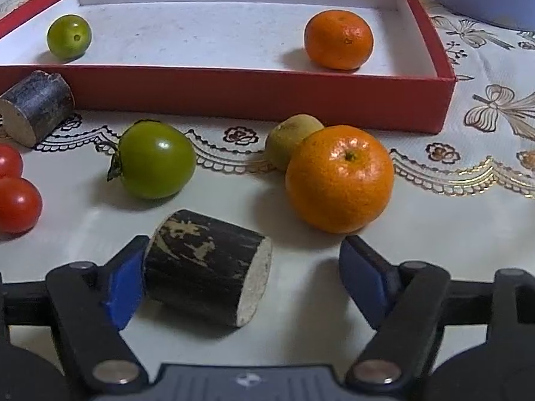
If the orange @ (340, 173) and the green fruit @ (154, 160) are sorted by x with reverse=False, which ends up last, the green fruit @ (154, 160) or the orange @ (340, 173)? The orange
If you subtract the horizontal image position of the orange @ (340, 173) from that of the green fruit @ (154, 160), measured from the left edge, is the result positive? No
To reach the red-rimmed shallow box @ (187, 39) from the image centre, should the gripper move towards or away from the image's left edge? Towards
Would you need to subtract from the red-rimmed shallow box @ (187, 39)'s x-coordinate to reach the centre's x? No
